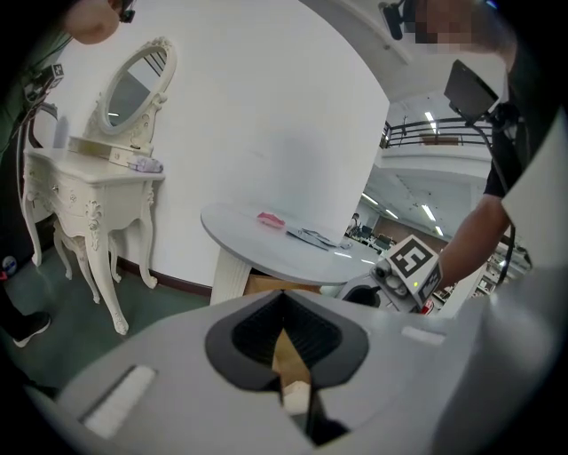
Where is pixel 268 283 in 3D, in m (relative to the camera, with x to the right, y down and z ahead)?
(-0.042, 0.163, 0.369)

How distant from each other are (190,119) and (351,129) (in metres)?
0.966

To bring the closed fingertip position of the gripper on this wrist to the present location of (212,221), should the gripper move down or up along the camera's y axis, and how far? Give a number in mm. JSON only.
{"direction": "up", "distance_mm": 65}

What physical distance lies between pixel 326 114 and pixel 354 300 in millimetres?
946

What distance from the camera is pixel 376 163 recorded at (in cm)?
248.6

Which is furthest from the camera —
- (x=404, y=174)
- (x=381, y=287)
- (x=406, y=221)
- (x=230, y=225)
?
(x=406, y=221)

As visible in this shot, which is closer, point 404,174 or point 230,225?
point 230,225

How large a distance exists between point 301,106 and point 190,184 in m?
0.762

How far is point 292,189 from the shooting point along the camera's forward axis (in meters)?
0.768

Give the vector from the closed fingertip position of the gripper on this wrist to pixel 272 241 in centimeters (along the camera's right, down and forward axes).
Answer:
(-3.2, -1.9, 20.5)

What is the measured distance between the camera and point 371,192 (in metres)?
4.722

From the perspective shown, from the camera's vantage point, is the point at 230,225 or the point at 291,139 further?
the point at 291,139

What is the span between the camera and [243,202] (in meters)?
0.727

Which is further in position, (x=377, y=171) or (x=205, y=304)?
(x=377, y=171)

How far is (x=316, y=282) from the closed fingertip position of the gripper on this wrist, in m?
0.120

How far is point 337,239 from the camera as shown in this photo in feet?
2.112

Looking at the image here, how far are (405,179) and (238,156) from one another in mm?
4017

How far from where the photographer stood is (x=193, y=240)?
728 millimetres

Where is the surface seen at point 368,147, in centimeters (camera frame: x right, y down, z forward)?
(62.3, -57.4, 79.7)

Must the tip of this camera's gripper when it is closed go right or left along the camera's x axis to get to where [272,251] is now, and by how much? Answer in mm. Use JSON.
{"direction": "left", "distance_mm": 30}

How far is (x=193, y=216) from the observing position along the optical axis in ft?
2.245

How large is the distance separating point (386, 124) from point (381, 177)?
4.630 feet

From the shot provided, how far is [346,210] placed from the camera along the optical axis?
2.995 feet

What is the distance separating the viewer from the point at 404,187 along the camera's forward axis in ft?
9.641

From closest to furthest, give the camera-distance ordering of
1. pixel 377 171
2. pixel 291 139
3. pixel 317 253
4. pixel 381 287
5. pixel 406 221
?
pixel 381 287
pixel 317 253
pixel 291 139
pixel 377 171
pixel 406 221

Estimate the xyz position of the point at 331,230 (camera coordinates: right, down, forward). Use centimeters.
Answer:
(32.6, 2.6, 87.6)

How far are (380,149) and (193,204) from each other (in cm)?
361.6
